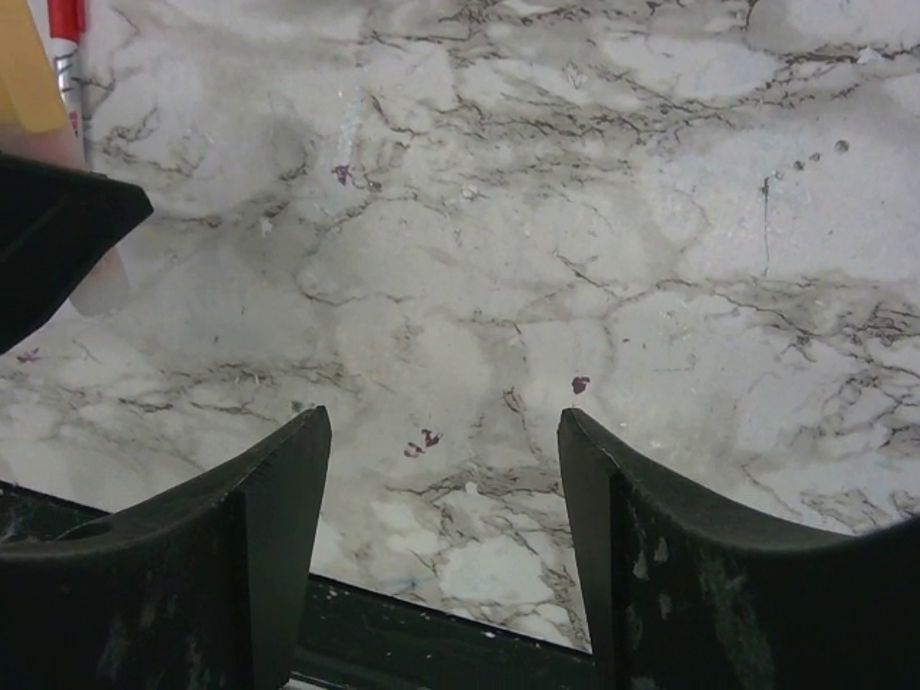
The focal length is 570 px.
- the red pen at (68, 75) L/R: Left.
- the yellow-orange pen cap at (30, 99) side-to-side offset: Left: 5 inches.
